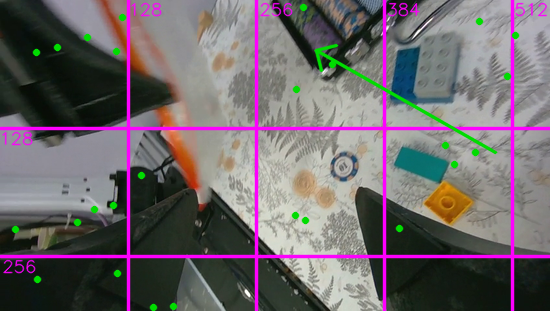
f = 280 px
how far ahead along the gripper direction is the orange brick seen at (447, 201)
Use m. 0.063m more.
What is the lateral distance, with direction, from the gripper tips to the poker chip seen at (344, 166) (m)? That's 0.089m right.
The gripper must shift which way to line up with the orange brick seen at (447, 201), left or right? Looks like right.
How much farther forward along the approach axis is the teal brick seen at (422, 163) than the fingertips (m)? 0.109m more.
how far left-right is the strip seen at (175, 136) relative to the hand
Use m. About 0.095m left.
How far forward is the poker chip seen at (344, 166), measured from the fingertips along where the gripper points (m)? Estimated 0.150m.
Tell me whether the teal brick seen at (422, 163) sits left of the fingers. nope
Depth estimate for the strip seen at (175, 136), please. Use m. Maybe 0.263m.
